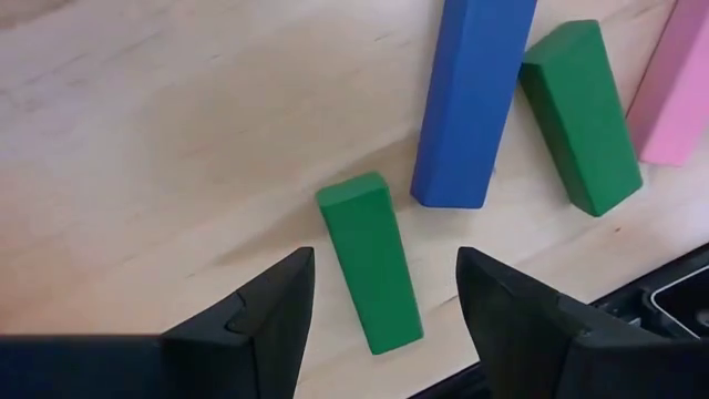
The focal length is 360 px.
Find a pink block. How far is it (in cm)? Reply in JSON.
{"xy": [668, 115], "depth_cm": 13.8}
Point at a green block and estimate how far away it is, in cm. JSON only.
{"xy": [565, 75], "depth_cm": 12.2}
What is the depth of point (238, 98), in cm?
11.5
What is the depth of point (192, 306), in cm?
14.3
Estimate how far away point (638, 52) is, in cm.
14.0
